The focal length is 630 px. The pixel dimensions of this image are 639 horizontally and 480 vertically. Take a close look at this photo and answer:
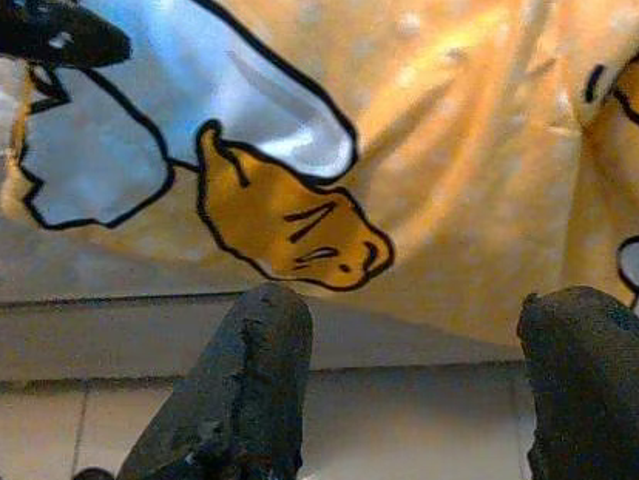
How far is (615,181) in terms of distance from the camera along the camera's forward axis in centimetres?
36.0

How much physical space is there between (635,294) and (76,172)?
395 millimetres

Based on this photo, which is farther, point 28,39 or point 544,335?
point 28,39

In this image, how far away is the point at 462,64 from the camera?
0.316 m

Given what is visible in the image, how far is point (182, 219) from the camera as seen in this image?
417mm

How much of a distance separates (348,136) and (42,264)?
31.4cm

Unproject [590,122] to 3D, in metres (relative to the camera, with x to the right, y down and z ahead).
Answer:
(0.145, -0.063, 0.328)

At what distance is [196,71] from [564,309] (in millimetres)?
294

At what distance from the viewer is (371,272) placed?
1.402ft

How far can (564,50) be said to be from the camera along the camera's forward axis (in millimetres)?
293

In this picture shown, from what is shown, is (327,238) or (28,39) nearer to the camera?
(28,39)

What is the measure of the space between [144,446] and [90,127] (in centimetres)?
33.6

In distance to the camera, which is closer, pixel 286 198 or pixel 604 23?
pixel 604 23

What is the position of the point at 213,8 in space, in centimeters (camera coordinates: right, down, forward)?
(-5.3, -11.7, 32.8)

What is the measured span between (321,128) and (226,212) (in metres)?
0.092

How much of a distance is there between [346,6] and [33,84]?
178 millimetres

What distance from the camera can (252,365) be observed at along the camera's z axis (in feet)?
0.249

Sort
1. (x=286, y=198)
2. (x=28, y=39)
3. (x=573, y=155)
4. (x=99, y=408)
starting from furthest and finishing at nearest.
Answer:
(x=99, y=408)
(x=286, y=198)
(x=573, y=155)
(x=28, y=39)

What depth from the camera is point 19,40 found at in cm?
26.6

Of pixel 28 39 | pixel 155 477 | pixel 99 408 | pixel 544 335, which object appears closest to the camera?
pixel 155 477

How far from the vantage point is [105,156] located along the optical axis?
0.384 metres

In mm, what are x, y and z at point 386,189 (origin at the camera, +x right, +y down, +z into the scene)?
(40, -30, 370)

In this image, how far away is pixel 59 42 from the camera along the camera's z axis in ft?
0.910
